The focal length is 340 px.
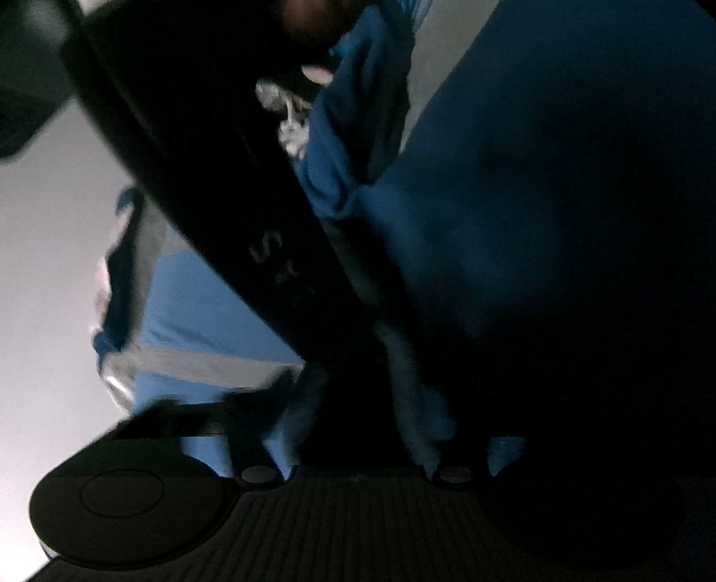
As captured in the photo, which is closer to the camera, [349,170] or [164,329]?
[349,170]

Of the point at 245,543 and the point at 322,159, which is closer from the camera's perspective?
the point at 245,543

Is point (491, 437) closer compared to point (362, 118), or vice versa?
point (491, 437)

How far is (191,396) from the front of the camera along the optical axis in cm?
43.3

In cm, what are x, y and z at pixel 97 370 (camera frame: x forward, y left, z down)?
(64.3, 66.6, 19.8)

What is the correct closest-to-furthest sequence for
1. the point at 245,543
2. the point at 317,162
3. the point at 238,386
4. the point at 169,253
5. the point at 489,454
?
the point at 245,543 → the point at 489,454 → the point at 317,162 → the point at 238,386 → the point at 169,253

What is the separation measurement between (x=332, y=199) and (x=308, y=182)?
2.8 cm

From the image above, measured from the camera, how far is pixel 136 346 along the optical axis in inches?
22.13

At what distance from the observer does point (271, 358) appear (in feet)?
1.487

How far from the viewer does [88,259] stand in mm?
693

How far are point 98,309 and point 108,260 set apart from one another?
0.333 ft

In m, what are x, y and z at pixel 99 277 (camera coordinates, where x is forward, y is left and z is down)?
(0.556, 0.551, -0.034)

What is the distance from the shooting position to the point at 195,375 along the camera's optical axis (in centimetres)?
44.2

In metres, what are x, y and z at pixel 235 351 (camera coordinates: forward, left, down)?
(0.454, 0.177, 0.087)

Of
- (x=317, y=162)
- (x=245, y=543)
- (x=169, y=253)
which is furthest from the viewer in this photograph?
(x=169, y=253)

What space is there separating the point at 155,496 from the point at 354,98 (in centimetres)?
35.4

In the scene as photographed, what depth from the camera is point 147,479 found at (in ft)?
0.166

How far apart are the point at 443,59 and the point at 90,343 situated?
93.3cm

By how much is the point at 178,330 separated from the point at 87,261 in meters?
0.529

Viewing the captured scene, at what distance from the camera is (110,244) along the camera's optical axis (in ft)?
1.875

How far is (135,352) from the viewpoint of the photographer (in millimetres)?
558

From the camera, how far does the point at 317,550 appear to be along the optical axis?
4.1 cm

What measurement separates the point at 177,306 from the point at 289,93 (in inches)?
17.03
